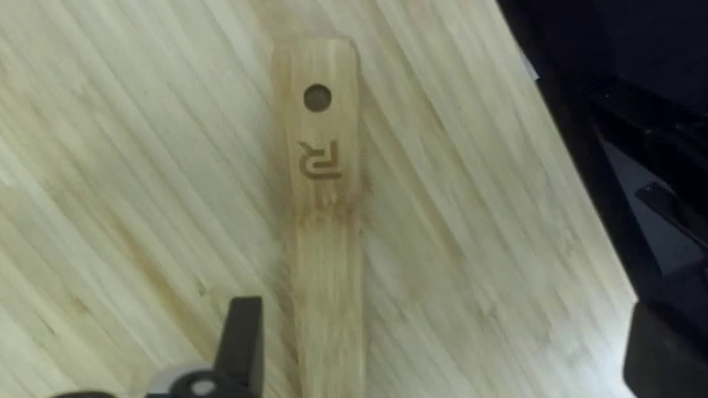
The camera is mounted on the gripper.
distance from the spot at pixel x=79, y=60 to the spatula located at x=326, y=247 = 89 mm
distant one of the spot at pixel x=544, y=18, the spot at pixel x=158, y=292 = The spot at pixel x=544, y=18
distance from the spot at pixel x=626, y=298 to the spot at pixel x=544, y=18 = 872 mm
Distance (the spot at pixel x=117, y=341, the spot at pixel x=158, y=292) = 25 mm
